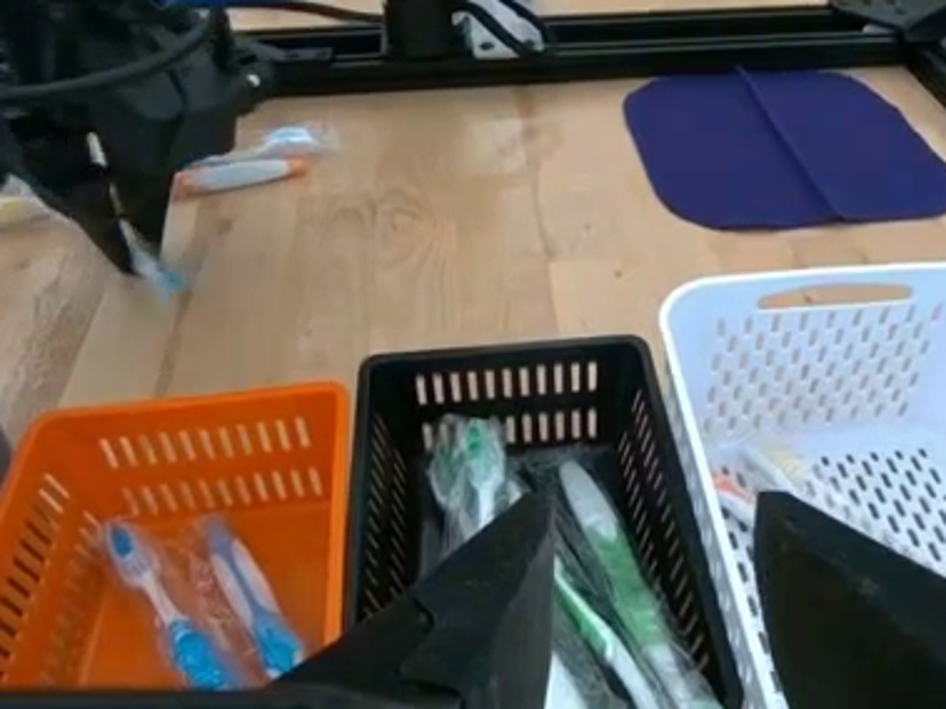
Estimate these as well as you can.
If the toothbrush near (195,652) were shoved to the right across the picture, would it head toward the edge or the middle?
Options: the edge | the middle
the middle
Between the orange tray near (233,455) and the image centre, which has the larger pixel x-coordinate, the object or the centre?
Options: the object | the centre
the centre
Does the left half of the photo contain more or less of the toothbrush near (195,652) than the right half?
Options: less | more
more
